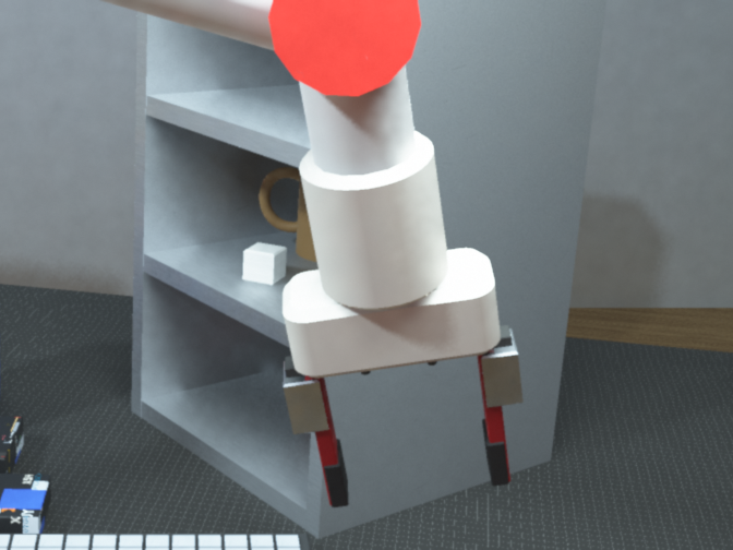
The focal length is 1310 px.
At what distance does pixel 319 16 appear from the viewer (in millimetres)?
552

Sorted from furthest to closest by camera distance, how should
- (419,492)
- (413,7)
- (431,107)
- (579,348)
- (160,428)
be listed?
(579,348)
(160,428)
(419,492)
(431,107)
(413,7)

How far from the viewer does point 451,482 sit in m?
1.082

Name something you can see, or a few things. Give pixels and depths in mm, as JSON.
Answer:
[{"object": "block", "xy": [264, 263], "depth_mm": 1075}]

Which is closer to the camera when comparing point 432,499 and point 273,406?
point 432,499

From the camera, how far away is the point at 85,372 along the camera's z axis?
1.279 metres

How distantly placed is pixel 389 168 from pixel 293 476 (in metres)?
0.509

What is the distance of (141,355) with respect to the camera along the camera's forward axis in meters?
1.170

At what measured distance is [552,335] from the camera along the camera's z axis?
1116 mm

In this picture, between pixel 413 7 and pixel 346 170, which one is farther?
pixel 346 170

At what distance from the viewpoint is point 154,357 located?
1.179m

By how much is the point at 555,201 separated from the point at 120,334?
0.538 meters

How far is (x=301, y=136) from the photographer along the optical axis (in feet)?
3.196

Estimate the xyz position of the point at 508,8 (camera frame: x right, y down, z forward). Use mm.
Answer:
(106, -198, 974)

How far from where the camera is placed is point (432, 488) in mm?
1069

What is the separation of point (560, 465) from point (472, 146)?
324mm

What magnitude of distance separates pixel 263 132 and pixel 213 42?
183mm

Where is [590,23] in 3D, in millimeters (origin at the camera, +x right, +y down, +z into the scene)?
(177, -199, 1038)
